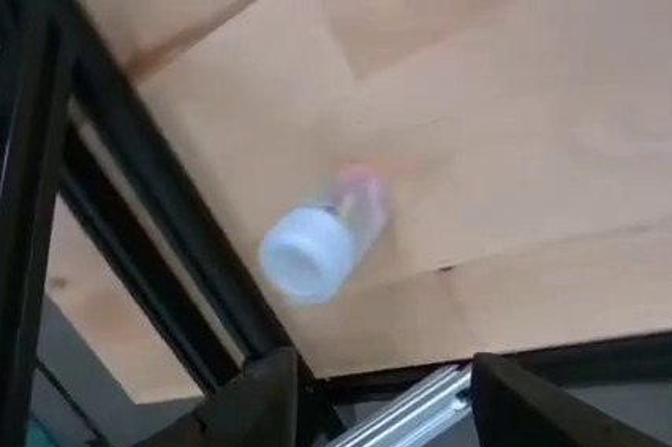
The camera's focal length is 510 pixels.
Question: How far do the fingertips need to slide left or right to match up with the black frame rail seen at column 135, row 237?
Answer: left 13.1 cm

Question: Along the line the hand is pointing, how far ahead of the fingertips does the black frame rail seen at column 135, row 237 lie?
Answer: about 18.9 cm

